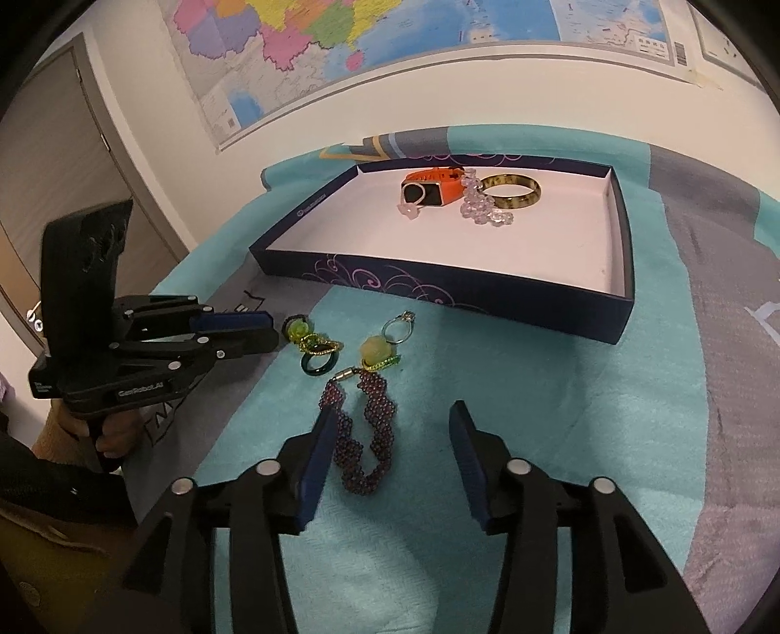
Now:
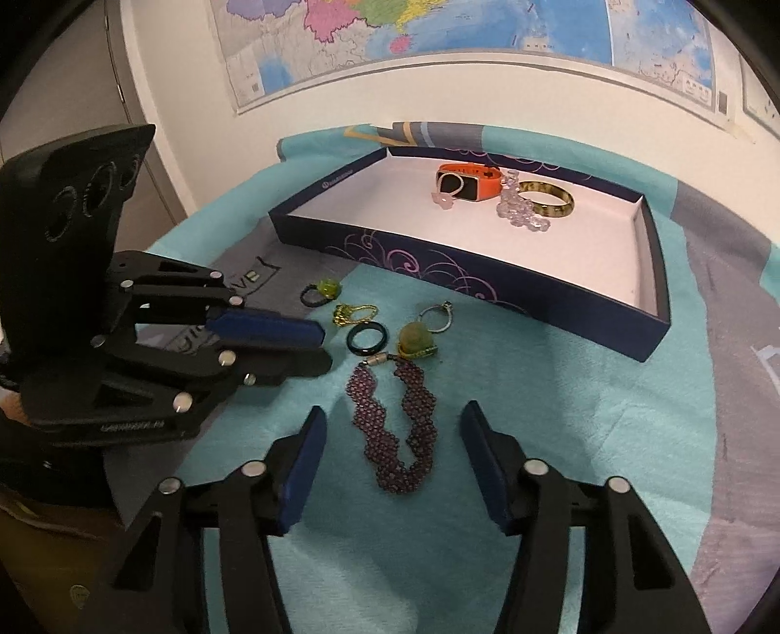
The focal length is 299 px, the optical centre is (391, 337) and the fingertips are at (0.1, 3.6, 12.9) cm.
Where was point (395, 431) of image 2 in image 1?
[360, 438]
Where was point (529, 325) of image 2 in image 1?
[488, 323]
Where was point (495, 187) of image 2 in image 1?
[457, 189]
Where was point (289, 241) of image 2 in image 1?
[271, 272]
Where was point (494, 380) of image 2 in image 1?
[450, 382]
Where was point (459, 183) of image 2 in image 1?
[421, 191]
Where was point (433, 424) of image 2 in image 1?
[391, 430]
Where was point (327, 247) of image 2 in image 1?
[303, 274]
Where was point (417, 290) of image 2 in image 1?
[381, 305]
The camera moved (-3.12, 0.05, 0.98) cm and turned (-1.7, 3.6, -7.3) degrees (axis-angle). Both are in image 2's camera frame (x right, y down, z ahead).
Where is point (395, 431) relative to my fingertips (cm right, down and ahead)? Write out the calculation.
Same point in image 1: (360, 438)
Lens distortion: small
Without the rotation = (360, 438) rotated by (1.7, -3.6, 7.3) degrees = (329, 423)
Shift in x = 329 - 395 = -66 px
Pixels from centre = 329 - 391 = -62 px
Depth = (focal length · move right - pixels from centre · move ahead) / shift = (299 · (-3.12) - (-62) · 0.98) / (-66) = (-932.88 - (-60.76)) / (-66) = -872.12 / (-66) = 13.2 cm
Right of the camera ≈ 0.2 cm
Down from the camera ≈ 4.3 cm
From the fingertips = (right, down, depth) - fingertips = (0.2, 4.3, 13.2) - (0.1, 3.6, 12.9) = (0.1, 0.7, 0.3) cm
Would the fingertips close on that exact spot? yes
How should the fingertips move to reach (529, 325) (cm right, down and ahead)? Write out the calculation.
Same point in image 1: (488, 323)
Lens distortion: too large to triangulate
Estimated depth ≈ 14.8 cm
Right of the camera ≈ 7.4 cm
Down from the camera ≈ -0.7 cm
From the fingertips = (right, down, depth) - fingertips = (7.4, -0.7, 14.8) - (0.1, 3.6, 12.9) = (7.3, -4.3, 1.9) cm
Would the fingertips close on that exact spot? no
